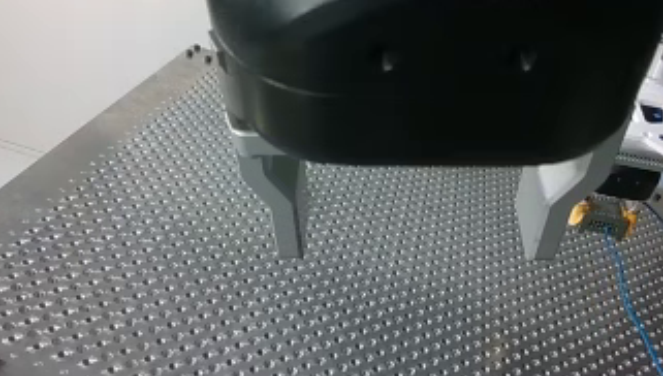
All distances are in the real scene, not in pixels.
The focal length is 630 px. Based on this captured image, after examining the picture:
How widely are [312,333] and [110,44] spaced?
127.3 cm

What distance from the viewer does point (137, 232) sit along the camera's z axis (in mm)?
631

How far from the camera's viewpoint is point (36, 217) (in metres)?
0.616

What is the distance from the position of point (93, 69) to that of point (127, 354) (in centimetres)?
130.7

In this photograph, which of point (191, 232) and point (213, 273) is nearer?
point (213, 273)

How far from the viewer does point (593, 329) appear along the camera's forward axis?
0.657 metres

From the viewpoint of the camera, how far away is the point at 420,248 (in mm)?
713

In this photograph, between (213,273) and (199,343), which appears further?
(213,273)

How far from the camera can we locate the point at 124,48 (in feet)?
5.298

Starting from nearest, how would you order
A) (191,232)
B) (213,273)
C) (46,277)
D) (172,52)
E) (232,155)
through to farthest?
1. (46,277)
2. (213,273)
3. (191,232)
4. (232,155)
5. (172,52)

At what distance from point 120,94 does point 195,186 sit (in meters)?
1.071

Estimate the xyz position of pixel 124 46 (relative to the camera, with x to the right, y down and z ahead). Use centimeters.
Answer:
(-51.1, -35.0, 161.3)

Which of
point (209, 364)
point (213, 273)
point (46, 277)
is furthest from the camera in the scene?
point (213, 273)

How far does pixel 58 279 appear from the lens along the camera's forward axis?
55.7cm

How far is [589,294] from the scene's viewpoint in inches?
27.91

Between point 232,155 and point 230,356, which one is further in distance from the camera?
point 232,155

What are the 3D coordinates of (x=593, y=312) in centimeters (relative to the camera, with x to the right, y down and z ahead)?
(29.2, 13.9, 68.0)

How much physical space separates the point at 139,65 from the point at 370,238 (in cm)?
112.8

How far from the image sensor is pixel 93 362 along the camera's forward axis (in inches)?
19.37

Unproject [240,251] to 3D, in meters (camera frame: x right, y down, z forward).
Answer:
(-0.092, 0.064, 0.640)

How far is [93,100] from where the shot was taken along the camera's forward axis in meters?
1.707

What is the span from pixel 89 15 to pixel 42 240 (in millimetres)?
1136

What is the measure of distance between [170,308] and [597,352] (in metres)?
0.425
